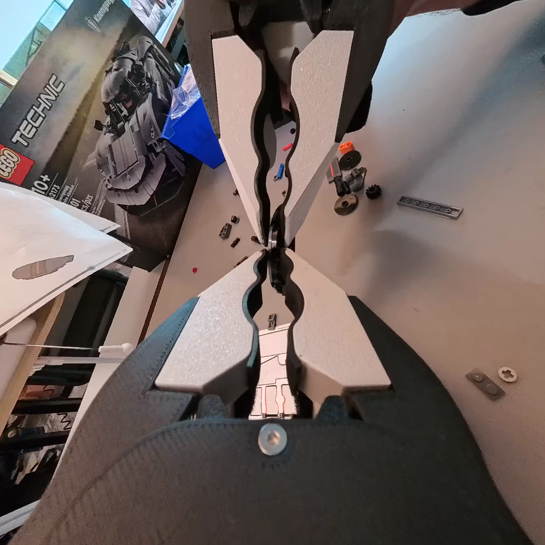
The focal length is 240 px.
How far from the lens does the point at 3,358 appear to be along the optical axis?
0.186 m

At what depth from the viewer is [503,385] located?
0.131 m

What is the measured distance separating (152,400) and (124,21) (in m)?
0.619

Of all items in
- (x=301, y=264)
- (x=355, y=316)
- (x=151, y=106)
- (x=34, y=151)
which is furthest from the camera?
(x=151, y=106)

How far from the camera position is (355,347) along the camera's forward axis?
0.073 metres

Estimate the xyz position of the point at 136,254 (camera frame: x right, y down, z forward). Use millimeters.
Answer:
(-252, -34, 441)

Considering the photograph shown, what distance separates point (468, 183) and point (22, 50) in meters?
8.114

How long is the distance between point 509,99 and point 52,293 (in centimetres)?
40.1

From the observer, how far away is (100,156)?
14.96 inches

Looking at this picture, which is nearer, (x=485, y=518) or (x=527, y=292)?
(x=485, y=518)

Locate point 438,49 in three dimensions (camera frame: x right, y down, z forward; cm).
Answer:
(17.0, -22.7, 24.0)

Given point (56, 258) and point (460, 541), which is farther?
point (56, 258)

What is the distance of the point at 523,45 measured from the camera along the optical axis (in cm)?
19.0

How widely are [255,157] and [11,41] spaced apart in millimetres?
8063

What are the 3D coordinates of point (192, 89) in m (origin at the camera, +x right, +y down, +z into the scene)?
(-0.114, -0.263, 0.344)

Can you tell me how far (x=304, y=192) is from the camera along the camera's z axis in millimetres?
129

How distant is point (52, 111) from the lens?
337 millimetres

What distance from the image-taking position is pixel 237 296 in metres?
0.094

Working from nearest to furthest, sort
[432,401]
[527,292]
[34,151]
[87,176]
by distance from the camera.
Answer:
[432,401] → [527,292] → [34,151] → [87,176]

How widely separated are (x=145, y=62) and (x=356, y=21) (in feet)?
1.680

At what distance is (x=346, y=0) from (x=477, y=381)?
0.200 m

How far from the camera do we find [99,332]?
3.686 feet

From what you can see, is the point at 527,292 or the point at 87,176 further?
the point at 87,176
